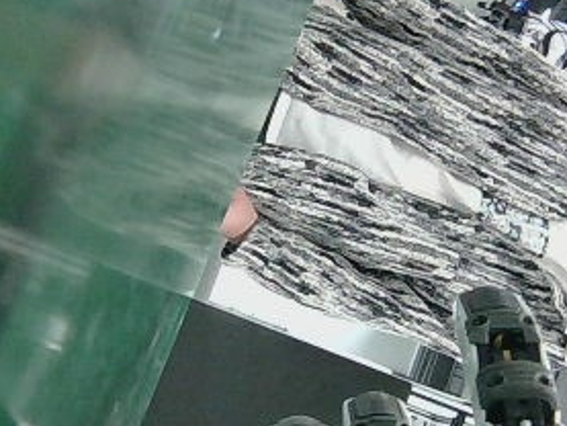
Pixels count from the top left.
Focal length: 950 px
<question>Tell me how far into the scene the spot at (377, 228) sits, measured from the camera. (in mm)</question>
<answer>1412 mm</answer>
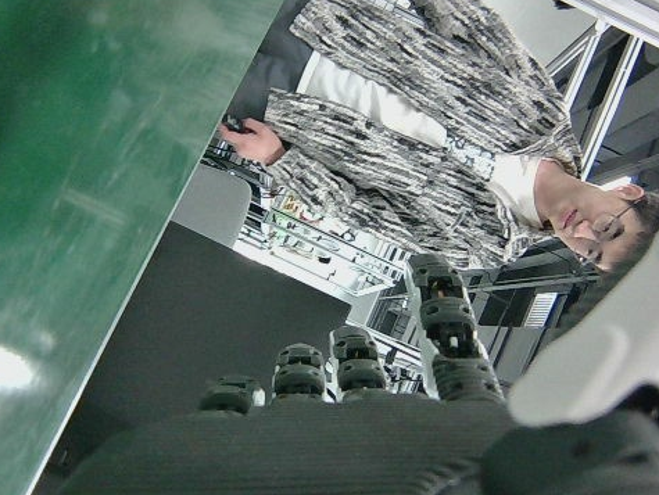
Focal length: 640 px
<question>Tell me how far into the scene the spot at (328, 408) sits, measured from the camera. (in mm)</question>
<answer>96 mm</answer>
